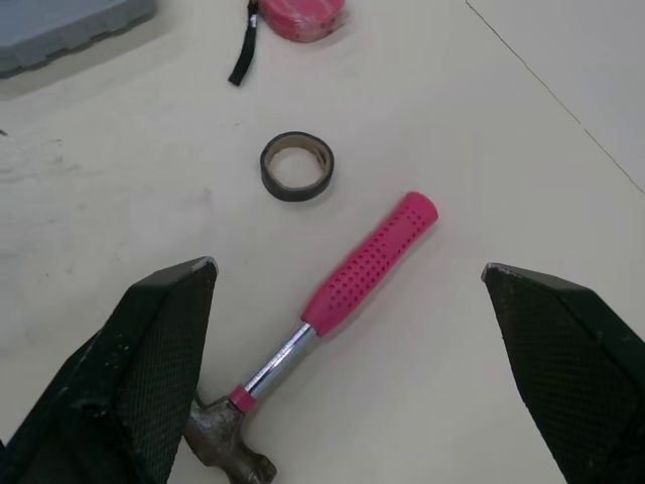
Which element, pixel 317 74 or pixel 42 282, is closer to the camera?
pixel 42 282

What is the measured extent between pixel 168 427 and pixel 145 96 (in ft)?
0.72

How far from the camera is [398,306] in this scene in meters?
0.23

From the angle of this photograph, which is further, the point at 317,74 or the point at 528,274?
the point at 317,74

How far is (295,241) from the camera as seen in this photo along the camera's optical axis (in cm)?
22.9

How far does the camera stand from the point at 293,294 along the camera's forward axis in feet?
0.72

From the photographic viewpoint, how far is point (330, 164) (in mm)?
234

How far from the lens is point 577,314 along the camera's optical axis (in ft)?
0.22

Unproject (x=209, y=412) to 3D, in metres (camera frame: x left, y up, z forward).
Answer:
(0.054, -0.078, 0.182)

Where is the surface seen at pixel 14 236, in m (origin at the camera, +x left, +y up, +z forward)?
(0.159, 0.004, 0.200)

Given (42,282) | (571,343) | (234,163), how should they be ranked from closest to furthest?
1. (571,343)
2. (42,282)
3. (234,163)

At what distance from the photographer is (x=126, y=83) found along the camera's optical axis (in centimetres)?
23.4

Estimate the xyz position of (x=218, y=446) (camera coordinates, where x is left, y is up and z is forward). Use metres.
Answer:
(0.048, -0.091, 0.177)

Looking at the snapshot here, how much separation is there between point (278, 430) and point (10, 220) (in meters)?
0.18

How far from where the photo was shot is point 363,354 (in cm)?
21.6

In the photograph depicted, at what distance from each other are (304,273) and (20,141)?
0.17m

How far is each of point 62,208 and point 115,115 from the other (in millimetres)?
62

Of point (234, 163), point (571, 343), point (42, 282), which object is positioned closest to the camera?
point (571, 343)

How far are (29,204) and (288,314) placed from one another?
14.9cm

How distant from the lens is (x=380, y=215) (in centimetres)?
24.4

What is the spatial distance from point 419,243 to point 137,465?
0.20 metres

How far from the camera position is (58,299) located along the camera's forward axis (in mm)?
196
